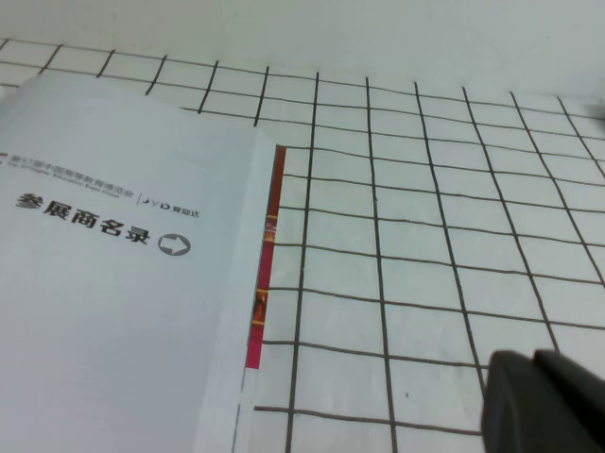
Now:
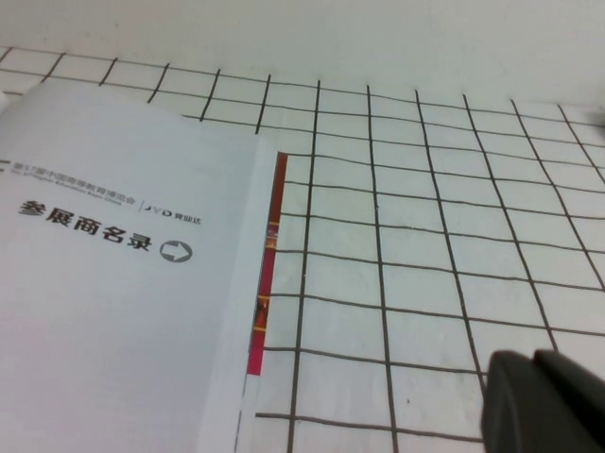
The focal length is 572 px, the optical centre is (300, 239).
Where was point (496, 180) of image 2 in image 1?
[495, 173]
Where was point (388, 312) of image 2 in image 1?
[386, 306]
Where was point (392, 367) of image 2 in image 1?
[391, 360]
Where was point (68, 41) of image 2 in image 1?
[65, 32]
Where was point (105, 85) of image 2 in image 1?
[102, 77]
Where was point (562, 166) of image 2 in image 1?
[562, 159]
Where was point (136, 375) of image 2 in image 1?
[134, 368]
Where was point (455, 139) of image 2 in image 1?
[454, 131]
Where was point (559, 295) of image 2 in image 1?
[557, 289]
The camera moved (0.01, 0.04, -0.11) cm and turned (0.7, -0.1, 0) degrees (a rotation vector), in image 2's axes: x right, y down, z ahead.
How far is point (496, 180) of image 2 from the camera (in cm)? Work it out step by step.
Same point in image 1: (495, 173)
Lens distortion: small
With the camera's turn undone = (495, 173) rotated by (-0.7, 0.1, 0) degrees = (496, 180)
Parallax in x = 496 − 496 = 0 px, too small to triangulate
Depth by eye ≈ 46.4 cm
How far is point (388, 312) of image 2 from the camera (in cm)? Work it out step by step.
Same point in image 1: (386, 306)
Lens distortion: small
With the camera's turn undone = (386, 306) rotated by (-0.7, 0.1, 0) degrees = (387, 313)
Parallax in x = 387 − 388 = -1 px, too small to triangulate
Depth by eye ≈ 33.6 cm
